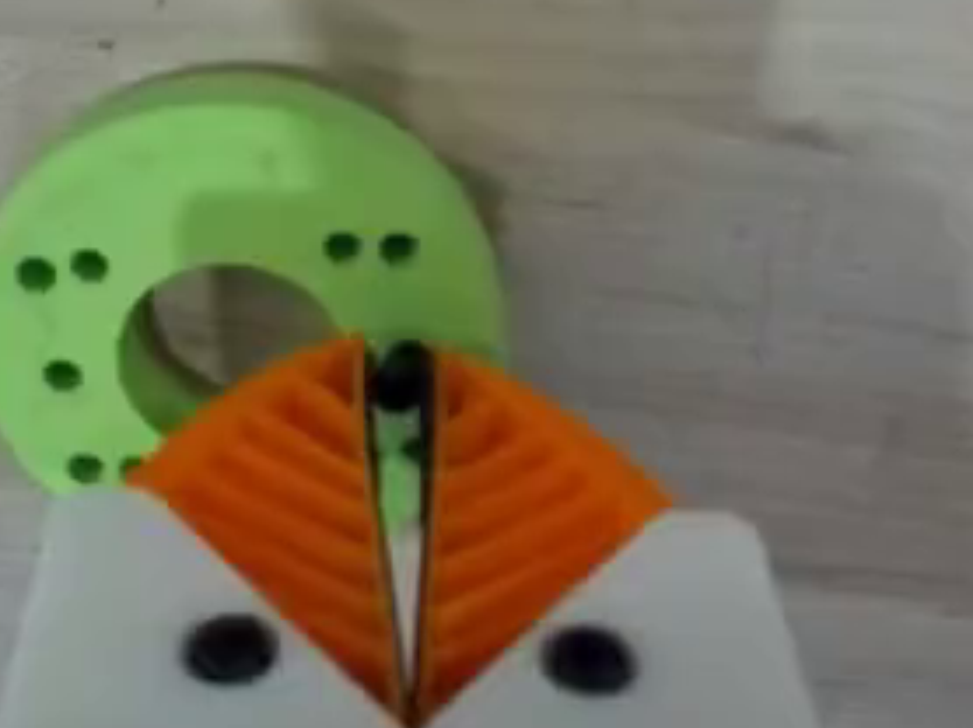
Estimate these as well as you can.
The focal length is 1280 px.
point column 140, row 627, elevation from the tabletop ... 11.1 cm.
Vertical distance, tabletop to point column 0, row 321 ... 1.9 cm.
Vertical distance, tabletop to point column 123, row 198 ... 1.9 cm.
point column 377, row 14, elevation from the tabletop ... 0.0 cm.
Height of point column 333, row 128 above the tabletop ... 1.8 cm.
